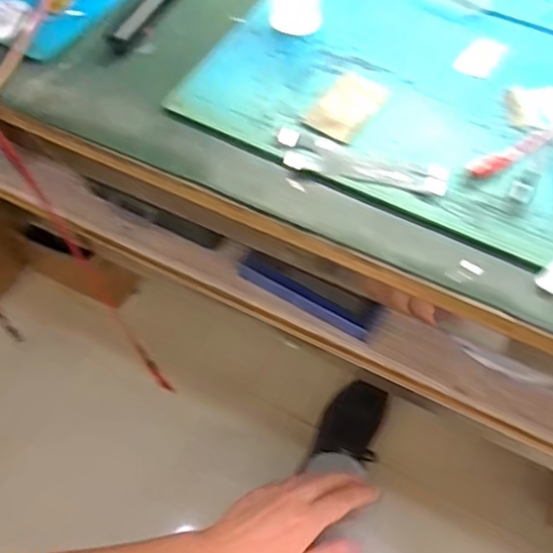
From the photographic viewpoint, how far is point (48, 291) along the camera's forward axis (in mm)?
1191

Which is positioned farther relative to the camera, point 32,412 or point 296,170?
point 32,412

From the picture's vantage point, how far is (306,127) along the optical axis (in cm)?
39.0

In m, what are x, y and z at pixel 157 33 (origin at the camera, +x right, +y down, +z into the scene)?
(-0.090, -0.186, 0.457)

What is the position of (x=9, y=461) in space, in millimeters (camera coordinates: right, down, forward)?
(-515, 360, 1131)

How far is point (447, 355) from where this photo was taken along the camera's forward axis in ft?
1.470

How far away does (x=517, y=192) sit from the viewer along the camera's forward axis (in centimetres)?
34.9

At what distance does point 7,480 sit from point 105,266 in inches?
17.73

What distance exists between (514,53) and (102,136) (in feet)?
0.981

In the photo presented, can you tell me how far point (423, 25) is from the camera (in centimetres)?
43.5

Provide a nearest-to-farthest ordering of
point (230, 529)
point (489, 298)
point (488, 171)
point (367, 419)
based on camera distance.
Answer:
1. point (489, 298)
2. point (488, 171)
3. point (230, 529)
4. point (367, 419)

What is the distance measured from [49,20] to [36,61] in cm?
3.5

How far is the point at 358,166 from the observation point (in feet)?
1.218

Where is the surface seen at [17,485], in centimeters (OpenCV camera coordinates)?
(-49.3, 40.2, 111.2)

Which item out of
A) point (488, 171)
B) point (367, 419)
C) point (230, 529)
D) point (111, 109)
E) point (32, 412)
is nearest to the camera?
point (488, 171)

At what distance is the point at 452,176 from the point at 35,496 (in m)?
1.052

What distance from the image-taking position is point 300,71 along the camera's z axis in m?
0.420

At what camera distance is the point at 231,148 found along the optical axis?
0.387 meters

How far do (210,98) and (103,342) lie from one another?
88.5cm

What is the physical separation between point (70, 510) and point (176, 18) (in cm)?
95.3

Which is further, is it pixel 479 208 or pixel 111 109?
pixel 111 109

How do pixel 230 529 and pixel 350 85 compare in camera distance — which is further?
pixel 230 529

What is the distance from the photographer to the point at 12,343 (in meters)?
1.185
